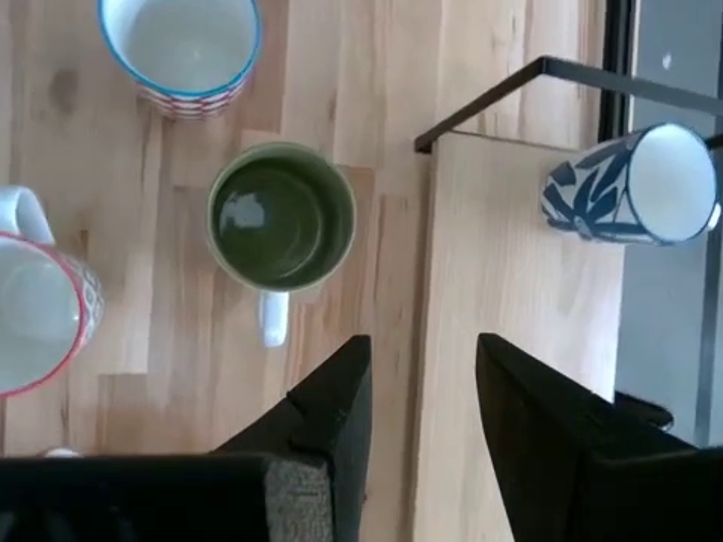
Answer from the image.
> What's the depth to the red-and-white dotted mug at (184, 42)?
I'd say 36.6cm.
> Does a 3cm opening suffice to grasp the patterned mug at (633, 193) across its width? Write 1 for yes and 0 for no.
0
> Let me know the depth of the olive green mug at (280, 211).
Roughly 38.9cm from the viewpoint.
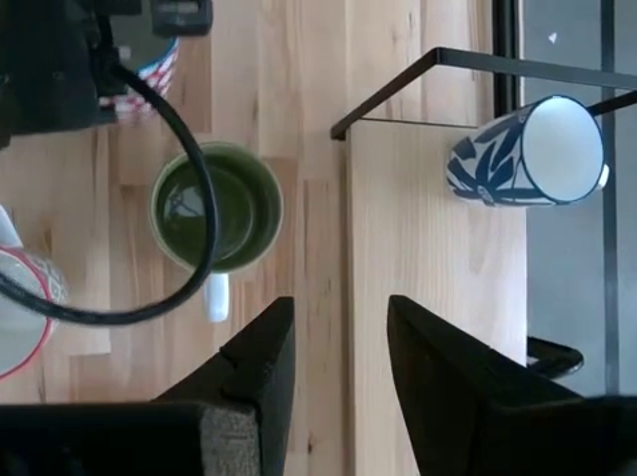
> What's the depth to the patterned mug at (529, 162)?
I'd say 31.5cm.
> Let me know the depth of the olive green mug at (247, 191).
Roughly 39.1cm from the viewpoint.
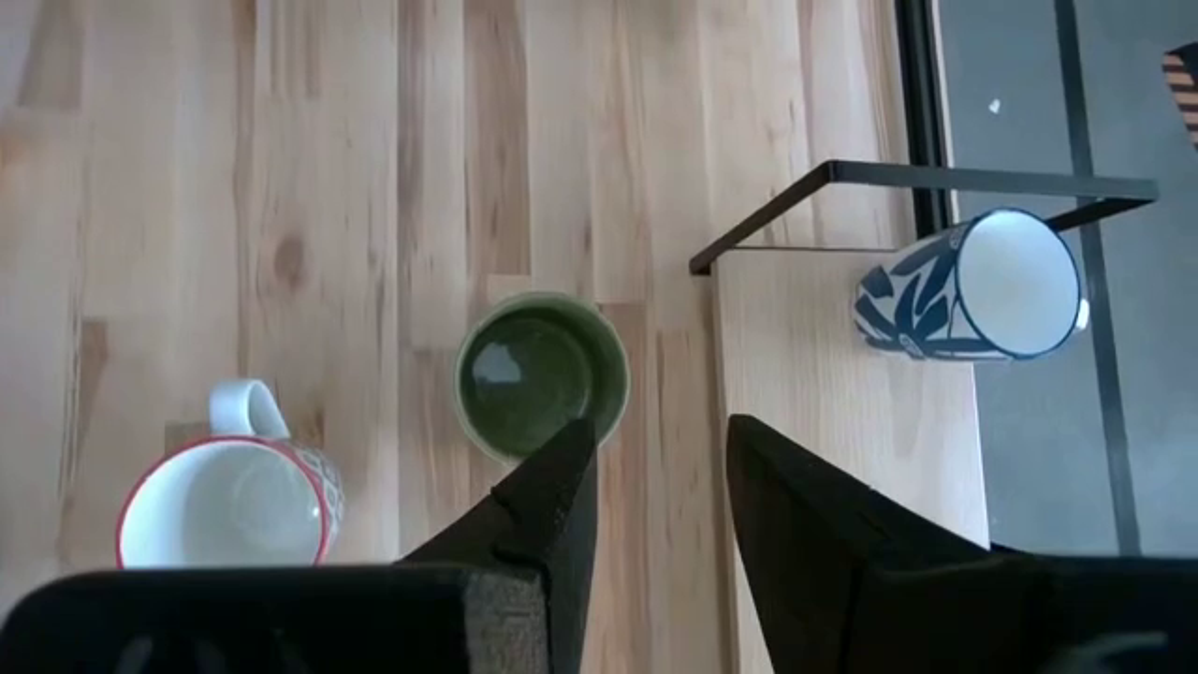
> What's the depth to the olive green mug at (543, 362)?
I'd say 40.7cm.
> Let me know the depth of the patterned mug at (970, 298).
Roughly 31.7cm from the viewpoint.
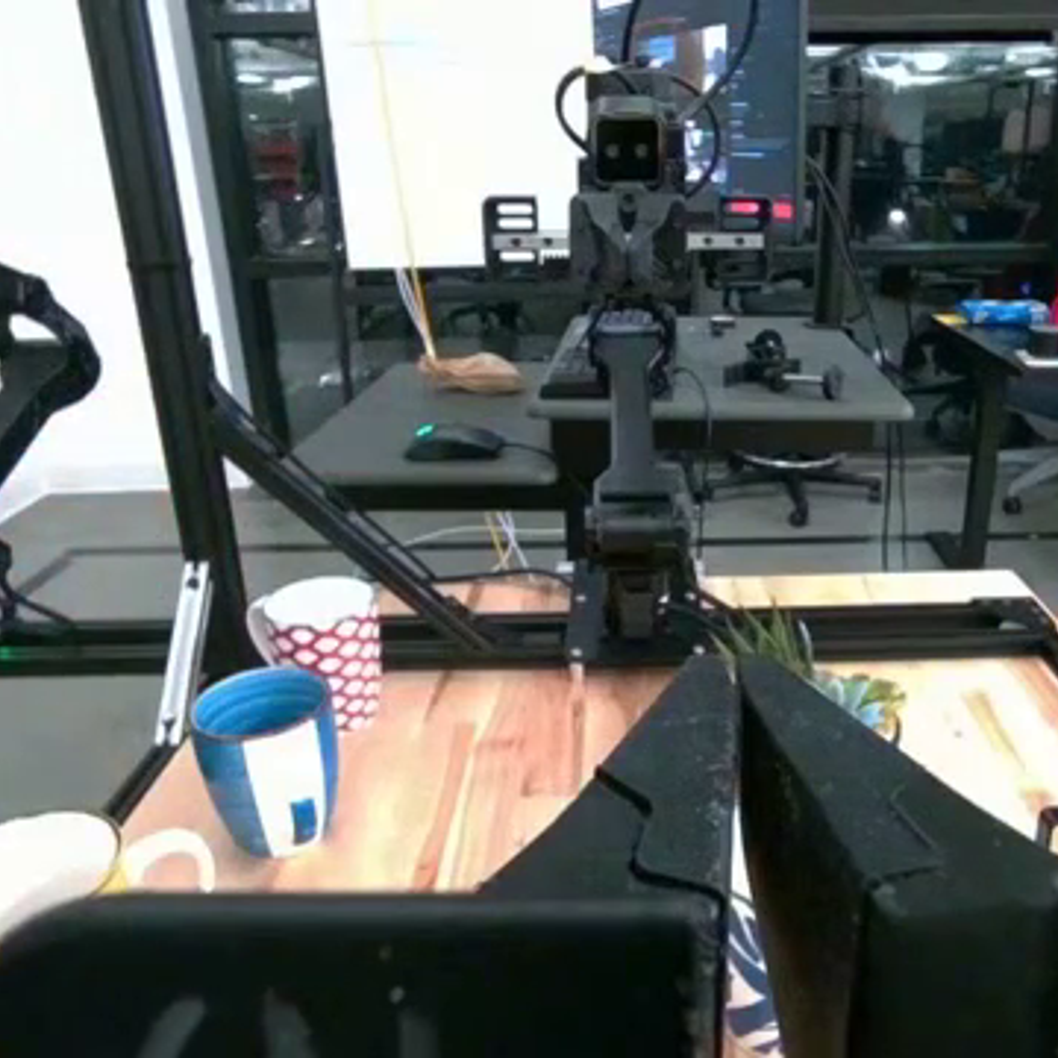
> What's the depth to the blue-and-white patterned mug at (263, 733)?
I'd say 56.8cm.
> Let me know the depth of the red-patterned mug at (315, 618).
Roughly 71.1cm from the viewpoint.
